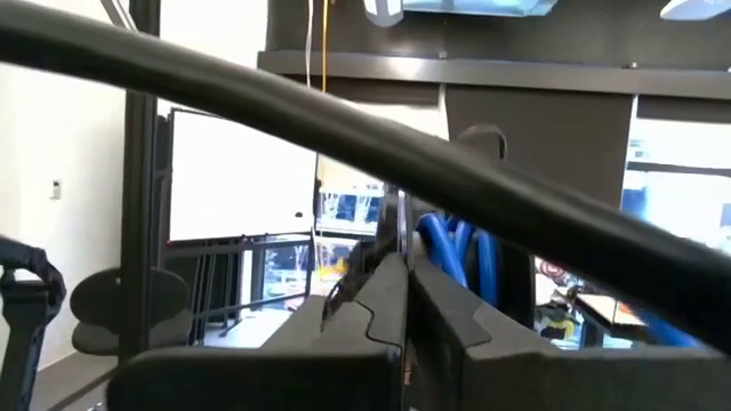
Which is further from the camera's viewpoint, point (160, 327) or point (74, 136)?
point (74, 136)

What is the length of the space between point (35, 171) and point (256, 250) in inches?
61.74

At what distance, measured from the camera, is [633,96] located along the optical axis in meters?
3.260

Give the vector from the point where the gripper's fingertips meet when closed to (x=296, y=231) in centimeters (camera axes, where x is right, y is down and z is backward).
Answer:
(-72.2, 20.8, -334.2)

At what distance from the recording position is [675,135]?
3.388m

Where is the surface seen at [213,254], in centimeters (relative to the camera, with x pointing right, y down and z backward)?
(-126.7, 37.3, -291.6)

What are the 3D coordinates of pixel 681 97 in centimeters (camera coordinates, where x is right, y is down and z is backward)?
(278.4, -98.8, -328.7)

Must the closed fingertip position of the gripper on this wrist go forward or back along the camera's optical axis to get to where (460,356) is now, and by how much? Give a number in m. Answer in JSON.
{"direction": "back", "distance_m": 0.051}

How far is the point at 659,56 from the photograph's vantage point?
323.1cm

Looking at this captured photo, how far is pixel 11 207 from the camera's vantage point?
7.334 ft

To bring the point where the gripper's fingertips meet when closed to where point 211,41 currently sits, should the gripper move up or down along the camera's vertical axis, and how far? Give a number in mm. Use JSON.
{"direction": "up", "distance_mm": 1383}

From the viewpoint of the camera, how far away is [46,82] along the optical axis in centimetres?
236.6

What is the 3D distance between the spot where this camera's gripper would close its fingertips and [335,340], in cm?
5.3

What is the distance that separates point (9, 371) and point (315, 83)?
125.94 inches

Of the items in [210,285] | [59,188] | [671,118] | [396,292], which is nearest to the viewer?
[396,292]

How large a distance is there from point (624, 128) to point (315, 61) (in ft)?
9.430

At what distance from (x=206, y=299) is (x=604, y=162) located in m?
3.612

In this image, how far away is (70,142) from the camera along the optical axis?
253.4 centimetres

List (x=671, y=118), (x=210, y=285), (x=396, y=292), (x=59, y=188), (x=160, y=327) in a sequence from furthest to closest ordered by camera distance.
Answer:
(x=671, y=118) > (x=210, y=285) > (x=59, y=188) > (x=160, y=327) > (x=396, y=292)

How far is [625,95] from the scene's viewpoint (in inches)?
128.21

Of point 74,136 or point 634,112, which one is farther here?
point 634,112

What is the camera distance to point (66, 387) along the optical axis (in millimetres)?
2336

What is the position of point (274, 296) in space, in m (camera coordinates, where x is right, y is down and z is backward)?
(-0.927, 0.847, -3.487)

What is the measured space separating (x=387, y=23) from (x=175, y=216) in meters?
1.958

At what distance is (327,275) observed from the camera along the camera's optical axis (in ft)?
11.696

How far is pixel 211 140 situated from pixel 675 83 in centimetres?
395.6

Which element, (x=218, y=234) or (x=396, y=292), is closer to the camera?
(x=396, y=292)
